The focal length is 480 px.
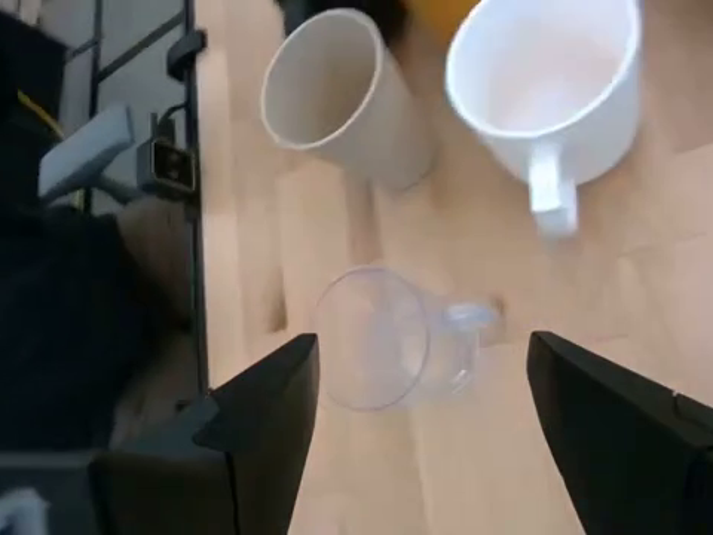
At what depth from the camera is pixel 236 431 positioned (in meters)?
0.063

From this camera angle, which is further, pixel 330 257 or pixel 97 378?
pixel 97 378

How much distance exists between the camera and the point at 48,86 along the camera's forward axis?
2.489m

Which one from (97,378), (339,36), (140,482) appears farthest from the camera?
(97,378)

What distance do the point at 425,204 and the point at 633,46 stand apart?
0.161m

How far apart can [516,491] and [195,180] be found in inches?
14.68

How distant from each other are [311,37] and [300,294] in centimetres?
18.2

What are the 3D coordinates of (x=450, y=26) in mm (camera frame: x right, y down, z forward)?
(57, -145, 286)

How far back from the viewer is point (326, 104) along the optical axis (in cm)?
30.4

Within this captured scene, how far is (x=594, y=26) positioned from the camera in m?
0.207

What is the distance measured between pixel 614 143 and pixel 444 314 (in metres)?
0.140

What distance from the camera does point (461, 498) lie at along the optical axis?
281 mm

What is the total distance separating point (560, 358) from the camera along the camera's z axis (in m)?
0.087

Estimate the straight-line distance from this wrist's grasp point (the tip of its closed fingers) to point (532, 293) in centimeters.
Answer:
19.4

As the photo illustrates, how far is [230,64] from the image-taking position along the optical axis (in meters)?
0.477

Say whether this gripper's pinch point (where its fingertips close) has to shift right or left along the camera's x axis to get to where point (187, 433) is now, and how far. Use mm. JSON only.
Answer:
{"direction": "left", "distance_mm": 37}

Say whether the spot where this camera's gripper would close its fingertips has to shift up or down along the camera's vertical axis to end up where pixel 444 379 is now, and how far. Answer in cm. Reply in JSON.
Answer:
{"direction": "down", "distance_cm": 5.1}

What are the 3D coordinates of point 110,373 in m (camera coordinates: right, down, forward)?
(-0.304, 0.132, 0.605)

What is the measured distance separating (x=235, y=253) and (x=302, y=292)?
3.35 inches

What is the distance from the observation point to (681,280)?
241 millimetres

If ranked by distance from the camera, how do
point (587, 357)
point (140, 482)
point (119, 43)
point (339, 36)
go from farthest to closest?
point (119, 43)
point (339, 36)
point (587, 357)
point (140, 482)

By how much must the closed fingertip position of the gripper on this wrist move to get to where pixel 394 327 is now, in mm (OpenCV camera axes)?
(11, 22, 218)

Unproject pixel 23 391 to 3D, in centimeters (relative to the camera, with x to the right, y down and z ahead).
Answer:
(-36.3, 13.5, 53.5)

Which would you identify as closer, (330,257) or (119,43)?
(330,257)

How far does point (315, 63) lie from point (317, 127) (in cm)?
3.7

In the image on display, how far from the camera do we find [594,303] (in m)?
0.262

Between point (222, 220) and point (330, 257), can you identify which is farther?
point (222, 220)
